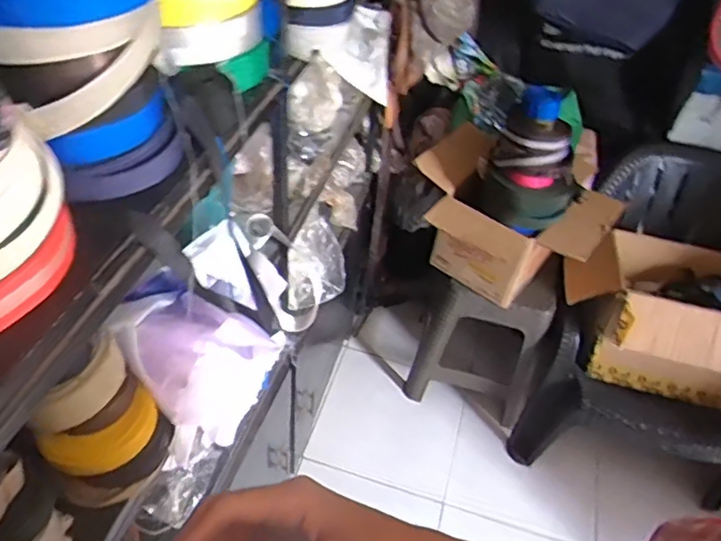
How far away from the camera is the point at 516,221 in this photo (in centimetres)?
126.9

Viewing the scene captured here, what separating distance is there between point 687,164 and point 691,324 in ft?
1.764

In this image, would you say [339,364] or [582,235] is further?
[339,364]

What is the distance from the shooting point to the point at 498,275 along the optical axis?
55.44 inches

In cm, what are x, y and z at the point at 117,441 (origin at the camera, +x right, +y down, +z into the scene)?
(-23.4, 16.5, 57.6)

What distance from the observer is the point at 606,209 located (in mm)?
1384

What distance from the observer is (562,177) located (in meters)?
1.238

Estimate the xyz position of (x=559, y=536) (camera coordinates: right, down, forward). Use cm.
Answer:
(50.9, 68.2, 152.6)

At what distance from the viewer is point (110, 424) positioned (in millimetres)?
568

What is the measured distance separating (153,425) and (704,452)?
1.321 meters

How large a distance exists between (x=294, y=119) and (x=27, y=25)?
0.565 metres

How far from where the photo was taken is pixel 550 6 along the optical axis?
1421 millimetres

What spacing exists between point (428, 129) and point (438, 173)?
286 millimetres

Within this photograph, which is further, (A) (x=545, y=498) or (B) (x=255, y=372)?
(A) (x=545, y=498)

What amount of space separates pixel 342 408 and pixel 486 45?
3.615 feet

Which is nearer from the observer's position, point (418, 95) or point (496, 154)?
point (496, 154)

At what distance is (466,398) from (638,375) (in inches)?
19.26

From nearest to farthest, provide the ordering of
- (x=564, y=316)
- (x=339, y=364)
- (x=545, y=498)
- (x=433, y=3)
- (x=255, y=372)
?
1. (x=255, y=372)
2. (x=433, y=3)
3. (x=564, y=316)
4. (x=545, y=498)
5. (x=339, y=364)

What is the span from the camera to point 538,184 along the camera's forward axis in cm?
126.2

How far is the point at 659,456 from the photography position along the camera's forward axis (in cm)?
148.8

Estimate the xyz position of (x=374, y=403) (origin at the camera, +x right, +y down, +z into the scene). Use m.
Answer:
(0.041, 0.394, 1.765)

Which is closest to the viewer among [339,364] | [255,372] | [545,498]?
[255,372]

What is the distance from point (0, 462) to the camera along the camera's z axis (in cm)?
48.6
